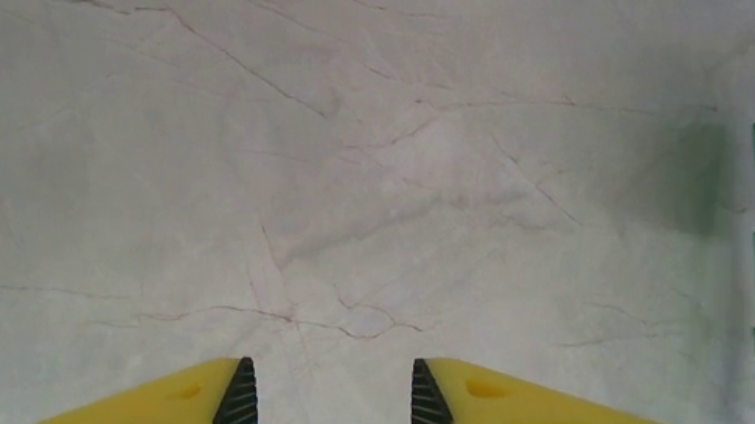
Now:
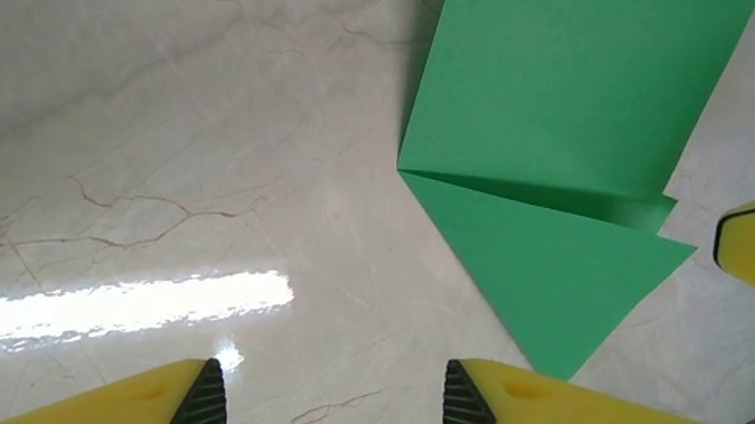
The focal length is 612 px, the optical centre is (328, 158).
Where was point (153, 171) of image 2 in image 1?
[378, 290]
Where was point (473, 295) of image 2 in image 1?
out of view
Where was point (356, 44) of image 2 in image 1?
[507, 224]
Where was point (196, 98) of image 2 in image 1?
[408, 247]
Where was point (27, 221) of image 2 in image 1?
[306, 309]
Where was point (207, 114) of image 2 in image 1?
[413, 258]
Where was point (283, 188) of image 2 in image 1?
[453, 317]
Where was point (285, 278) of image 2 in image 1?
hidden
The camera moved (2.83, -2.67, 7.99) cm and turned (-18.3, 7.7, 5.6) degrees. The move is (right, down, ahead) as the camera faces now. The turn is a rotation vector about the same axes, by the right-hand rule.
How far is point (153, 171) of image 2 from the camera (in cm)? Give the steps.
Same point in image 1: (378, 290)
Lens distortion: small
Corrected for the turn = (378, 290) rotated by (18.3, -7.7, -5.6) degrees = (298, 91)
Parallax in x = 298 - 153 = 145 px
Pixels from centre = 298 - 328 = -30 px
Depth = (focal length · move right - pixels from centre · move ahead) / parallax = (612 · 2.83 - (-30) · 7.99) / 145 = (1731.96 - (-239.7)) / 145 = 1971.66 / 145 = 13.6 cm
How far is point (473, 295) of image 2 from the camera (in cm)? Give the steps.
Same point in image 1: out of view, so can't triangulate
Estimated depth ≈ 20.6 cm
